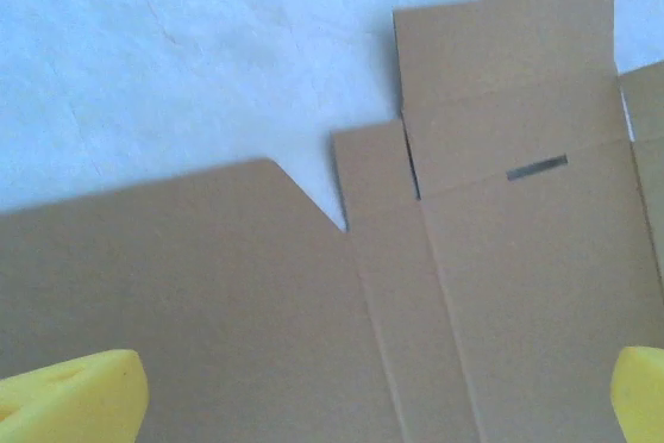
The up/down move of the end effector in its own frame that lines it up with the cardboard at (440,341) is 8.3 centimetres down.
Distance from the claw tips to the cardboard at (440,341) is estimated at 13.2 centimetres.
